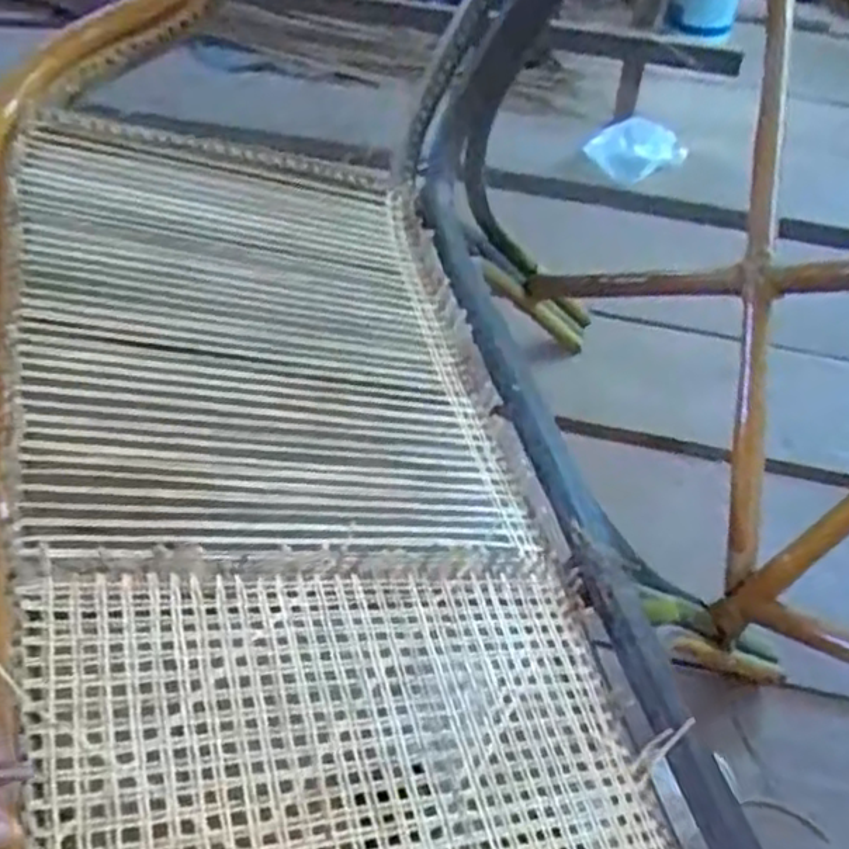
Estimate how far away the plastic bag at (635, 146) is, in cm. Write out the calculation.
Edge pixels: (595, 165), (673, 132)
Actual size ≈ 15.5 cm
Size in pixels = √((673 − 595)² + (165 − 132)²) = 85 px
Focal length ≈ 870 px
Depth = focal length × actual size ÷ size in pixels = 870 × 15.5 ÷ 85 = 158.6 cm
